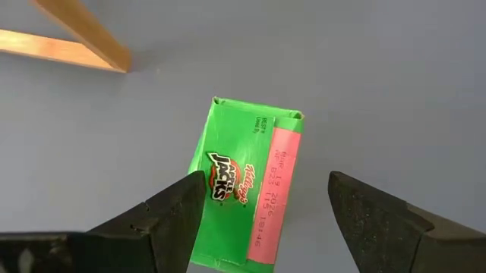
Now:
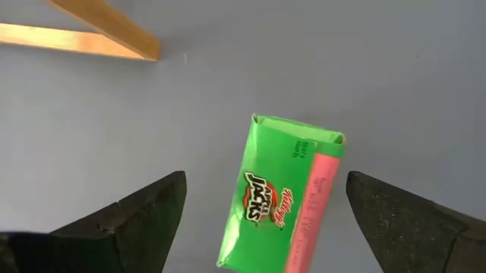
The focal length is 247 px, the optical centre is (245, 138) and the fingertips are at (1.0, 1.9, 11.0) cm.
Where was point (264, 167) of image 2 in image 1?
[227, 146]
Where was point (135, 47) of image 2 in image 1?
[105, 54]
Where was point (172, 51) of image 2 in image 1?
[144, 64]
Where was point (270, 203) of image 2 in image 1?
[234, 180]
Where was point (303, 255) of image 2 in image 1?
[267, 235]
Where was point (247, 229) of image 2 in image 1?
[212, 209]
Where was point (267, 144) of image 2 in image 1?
[228, 123]
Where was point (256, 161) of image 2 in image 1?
[219, 141]
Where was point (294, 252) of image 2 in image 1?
[257, 231]
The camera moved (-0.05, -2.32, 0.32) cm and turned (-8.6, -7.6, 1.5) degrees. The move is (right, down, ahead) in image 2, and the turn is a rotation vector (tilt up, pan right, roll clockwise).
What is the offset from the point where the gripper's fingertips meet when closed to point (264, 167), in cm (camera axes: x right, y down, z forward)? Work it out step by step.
Same point in image 1: (227, 146)
Lens distortion: small
Without the rotation = (227, 146) rotated by (8.6, 7.6, -1.5) degrees = (260, 109)
Shift in y = 109 - 167 = -58 px
Pixels from centre = 109 - 138 = -29 px
Depth = (focal length · move down - pixels from centre · move ahead) / shift = (247 · (-2.32) - (-29) · 0.32) / (-58) = (-573.04 - (-9.28)) / (-58) = -563.76 / (-58) = 9.7 cm
Right of the camera = (x - centre x) · depth / focal length = (264 - 245) · 9.7 / 247 = 0.7 cm
Down from the camera = (y - centre y) · depth / focal length = (167 - 138) · 9.7 / 247 = 1.1 cm
Offset = (right, down, depth) - fingertips = (0.7, 1.1, 9.7) - (1.0, 1.9, 11.0) = (-0.3, -0.8, -1.3) cm
Between the fingers? maybe
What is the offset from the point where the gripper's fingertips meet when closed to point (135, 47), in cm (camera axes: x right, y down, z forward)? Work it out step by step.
Same point in image 1: (105, 54)
Lens distortion: small
Without the rotation = (105, 54) rotated by (8.6, 7.6, -1.5) degrees = (136, 21)
Shift in y = 21 - 47 = -26 px
Pixels from centre = 21 - 138 = -117 px
Depth = (focal length · move down - pixels from centre · move ahead) / shift = (247 · (-2.32) - (-117) · 0.32) / (-26) = (-573.04 - (-37.44)) / (-26) = -535.6 / (-26) = 20.6 cm
Right of the camera = (x - centre x) · depth / focal length = (135 - 245) · 20.6 / 247 = -9.2 cm
Down from the camera = (y - centre y) · depth / focal length = (47 - 138) · 20.6 / 247 = -7.6 cm
Offset = (right, down, depth) - fingertips = (-9.2, -7.6, 20.6) - (1.0, 1.9, 11.0) = (-10.2, -9.5, 9.6) cm
Between the fingers? no
